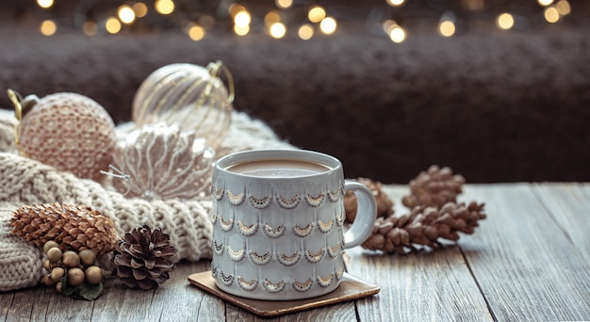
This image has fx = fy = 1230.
1. Would the white ceramic mug go between two walls 4.9 cm apart? Reply YES or NO.
NO
2. Compute the real length of the pine cone at pixel <424, 227>. Use centimeters.
9.6 cm
3. Bigger object, the silver wire ornament at pixel <162, 164> or the wooden coaster? answer pls
the wooden coaster
